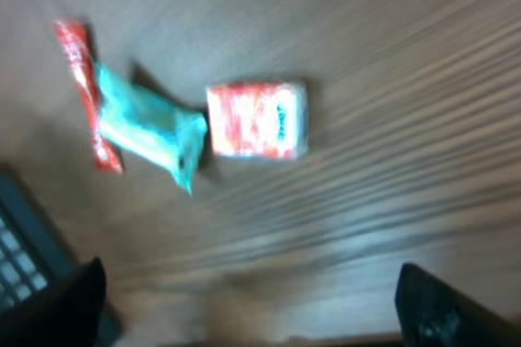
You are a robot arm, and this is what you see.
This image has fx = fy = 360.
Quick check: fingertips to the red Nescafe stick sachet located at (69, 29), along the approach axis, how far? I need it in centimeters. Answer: 29 centimetres
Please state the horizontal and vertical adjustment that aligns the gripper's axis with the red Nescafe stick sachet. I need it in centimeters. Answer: 18 centimetres to the left; 3 centimetres up
